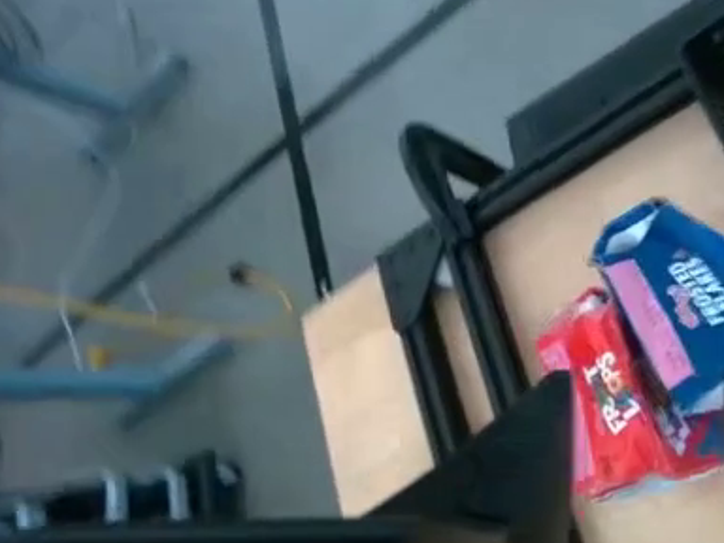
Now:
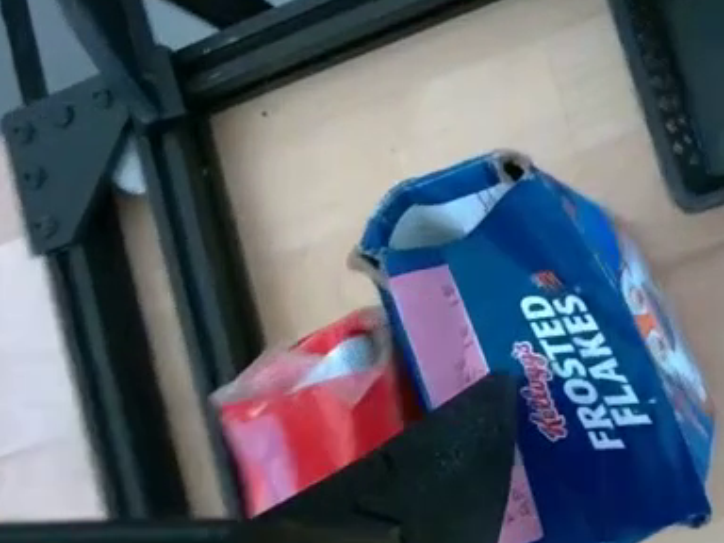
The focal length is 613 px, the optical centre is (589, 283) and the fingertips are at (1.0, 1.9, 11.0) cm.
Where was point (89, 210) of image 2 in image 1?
[423, 301]
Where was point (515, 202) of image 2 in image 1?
[661, 217]
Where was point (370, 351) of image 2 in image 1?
[602, 300]
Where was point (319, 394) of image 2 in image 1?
[583, 319]
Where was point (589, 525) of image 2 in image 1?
[713, 363]
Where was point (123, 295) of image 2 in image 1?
[441, 352]
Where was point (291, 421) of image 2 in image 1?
[569, 338]
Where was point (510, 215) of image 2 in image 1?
[659, 225]
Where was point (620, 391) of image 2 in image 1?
[721, 294]
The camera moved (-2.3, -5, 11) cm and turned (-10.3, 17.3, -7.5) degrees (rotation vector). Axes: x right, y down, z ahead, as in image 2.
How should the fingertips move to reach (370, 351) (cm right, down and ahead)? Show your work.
Same point in image 1: (602, 300)
Lens distortion: small
Corrected for the turn = (602, 300) rotated by (10.3, -17.3, 7.5) degrees = (416, 176)
Shift in y = 176 − 351 = -175 px
Pixels from centre = 176 − 283 = -107 px
Depth = (focal length × move down − pixels from centre × move ahead) ÷ shift = (613 × (-5) − (-107) × 11) ÷ (-175) = (-3065 − (-1177)) ÷ (-175) = -1888 ÷ (-175) = 10.8 cm
Right of the camera = (x − centre x) × depth ÷ focal length = (370 − 589) × 10.8 ÷ 613 = -3.9 cm
Down from the camera = (y − centre y) × depth ÷ focal length = (351 − 283) × 10.8 ÷ 613 = 1.2 cm
From the fingertips = (right, down, depth) − fingertips = (-3.9, 1.2, 10.8) − (1.0, 1.9, 11.0) = (-4.9, -0.7, -0.2) cm
Between the fingers? maybe
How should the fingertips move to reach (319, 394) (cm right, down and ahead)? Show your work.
Same point in image 1: (583, 319)
Lens distortion: small
Corrected for the turn = (583, 319) rotated by (10.3, -17.3, 7.5) degrees = (393, 193)
Shift in y = 193 − 394 = -201 px
Pixels from centre = 193 − 283 = -90 px
Depth = (focal length × move down − pixels from centre × move ahead) ÷ shift = (613 × (-5) − (-90) × 11) ÷ (-201) = (-3065 − (-990)) ÷ (-201) = -2075 ÷ (-201) = 10.3 cm
Right of the camera = (x − centre x) × depth ÷ focal length = (319 − 589) × 10.3 ÷ 613 = -4.5 cm
Down from the camera = (y − centre y) × depth ÷ focal length = (394 − 283) × 10.3 ÷ 613 = 1.9 cm
From the fingertips = (right, down, depth) − fingertips = (-4.5, 1.9, 10.3) − (1.0, 1.9, 11.0) = (-5.5, 0.0, -0.7) cm
Between the fingers? no
